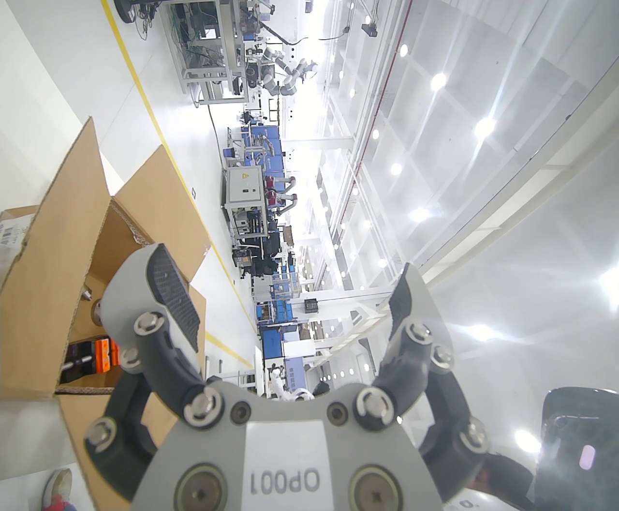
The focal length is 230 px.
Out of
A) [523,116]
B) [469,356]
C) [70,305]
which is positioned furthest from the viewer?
[469,356]

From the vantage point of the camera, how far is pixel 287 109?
6669 mm

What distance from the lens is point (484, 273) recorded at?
3.273 metres

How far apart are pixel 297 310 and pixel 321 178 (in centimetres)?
414.8

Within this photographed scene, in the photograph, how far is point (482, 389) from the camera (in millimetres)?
3277

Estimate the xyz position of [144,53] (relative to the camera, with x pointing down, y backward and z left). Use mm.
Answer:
(-1750, -1889, 1323)

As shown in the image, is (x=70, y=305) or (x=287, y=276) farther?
(x=287, y=276)

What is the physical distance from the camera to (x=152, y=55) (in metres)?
2.026

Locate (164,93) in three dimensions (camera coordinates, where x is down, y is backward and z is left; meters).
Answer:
(-1.644, -2.299, 1.349)

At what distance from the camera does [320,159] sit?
7.200 meters

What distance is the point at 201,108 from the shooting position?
360.4 cm

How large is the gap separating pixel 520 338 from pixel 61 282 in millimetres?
4136

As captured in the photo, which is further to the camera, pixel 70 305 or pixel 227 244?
pixel 227 244

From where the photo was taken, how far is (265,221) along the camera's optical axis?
4.919 meters

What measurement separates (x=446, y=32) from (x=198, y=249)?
16.663 feet

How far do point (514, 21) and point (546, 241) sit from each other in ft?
8.666

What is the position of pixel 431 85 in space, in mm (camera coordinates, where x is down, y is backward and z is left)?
(-2832, -3748, -2348)

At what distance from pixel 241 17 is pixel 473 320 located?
5.419 metres

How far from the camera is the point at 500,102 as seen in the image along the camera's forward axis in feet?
9.006

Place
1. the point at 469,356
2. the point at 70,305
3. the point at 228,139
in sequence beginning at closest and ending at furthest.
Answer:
the point at 70,305
the point at 469,356
the point at 228,139

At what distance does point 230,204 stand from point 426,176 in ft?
12.324

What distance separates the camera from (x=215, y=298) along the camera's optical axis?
11.548ft
